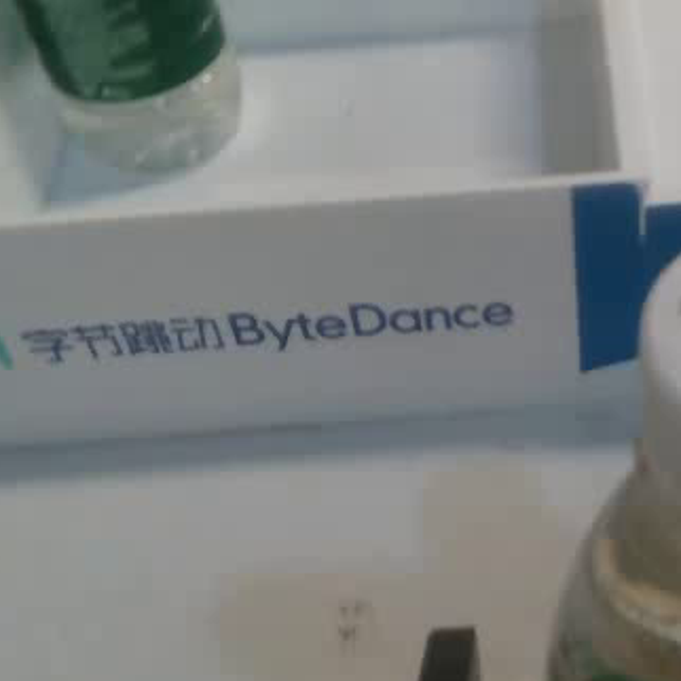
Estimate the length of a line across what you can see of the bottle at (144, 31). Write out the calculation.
Physical size ≈ 5.8 cm
Edges: (43, 64), (216, 8)
Size in pixels = √((216 − 43)² + (64 − 8)²) = 182 px
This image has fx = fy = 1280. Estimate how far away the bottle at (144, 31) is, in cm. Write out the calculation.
Distance = focal length × physical size / size in pixels = 1280 × 5.8 / 182 = 40.8 cm
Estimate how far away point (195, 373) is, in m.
0.351
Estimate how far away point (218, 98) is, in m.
0.439
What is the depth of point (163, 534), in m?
0.347
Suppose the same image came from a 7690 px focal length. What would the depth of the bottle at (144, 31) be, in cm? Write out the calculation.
Distance = focal length × physical size / size in pixels = 7690 × 5.8 / 182 = 245.1 cm
